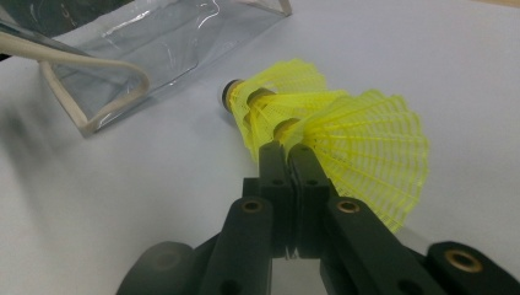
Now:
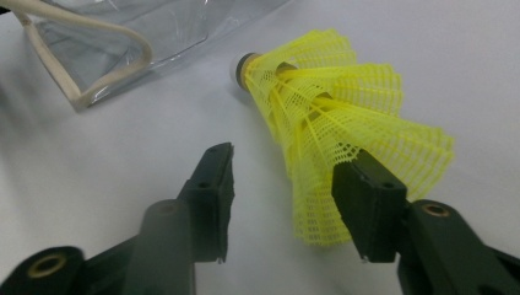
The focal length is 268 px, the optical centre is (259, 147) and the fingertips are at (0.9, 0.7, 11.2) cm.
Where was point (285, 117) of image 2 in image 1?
[258, 140]
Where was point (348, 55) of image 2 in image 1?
[318, 78]
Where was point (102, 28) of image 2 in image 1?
[103, 65]
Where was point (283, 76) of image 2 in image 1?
[261, 102]
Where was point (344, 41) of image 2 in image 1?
[310, 67]
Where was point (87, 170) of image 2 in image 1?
[94, 189]
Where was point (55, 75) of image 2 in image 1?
[66, 106]
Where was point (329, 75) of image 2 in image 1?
[291, 104]
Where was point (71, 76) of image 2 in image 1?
[79, 106]
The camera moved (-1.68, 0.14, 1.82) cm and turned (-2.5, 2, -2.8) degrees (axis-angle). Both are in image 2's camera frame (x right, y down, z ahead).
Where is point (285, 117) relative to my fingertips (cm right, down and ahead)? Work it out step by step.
In image 1: (258, 140)
Lens distortion: small
Corrected for the turn = (258, 140) rotated by (2.5, -2, 2.8) degrees = (249, 128)
Parallax in x = 249 - 285 = -36 px
Pixels from centre = 249 - 259 = -10 px
Depth = (focal length * move right - pixels from centre * move ahead) / parallax = (268 * (-1.68) - (-10) * 1.82) / (-36) = (-450.24 - (-18.2)) / (-36) = -432.04 / (-36) = 12.0 cm
Right of the camera = (x - centre x) * depth / focal length = (285 - 259) * 12.0 / 268 = 1.2 cm
Down from the camera = (y - centre y) * depth / focal length = (117 - 147) * 12.0 / 268 = -1.3 cm
From the fingertips = (right, down, depth) - fingertips = (1.2, -1.3, 12.0) - (0.9, 0.7, 11.2) = (0.3, -2.0, 0.8) cm
Between the fingers? maybe
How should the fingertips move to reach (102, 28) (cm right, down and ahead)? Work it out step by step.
In image 1: (103, 65)
Lens distortion: small
Corrected for the turn = (103, 65) rotated by (2.5, -2, 2.8) degrees = (92, 42)
Parallax in y = 42 - 28 = 14 px
Pixels from centre = 42 - 147 = -105 px
Depth = (focal length * move down - pixels from centre * move ahead) / parallax = (268 * 0.14 - (-105) * 1.82) / 14 = (37.52 - (-191.1)) / 14 = 228.62 / 14 = 16.3 cm
Right of the camera ~ -9.7 cm
Down from the camera ~ -7.3 cm
From the fingertips = (right, down, depth) - fingertips = (-9.7, -7.3, 16.3) - (0.9, 0.7, 11.2) = (-10.6, -8.0, 5.1) cm
Between the fingers? no
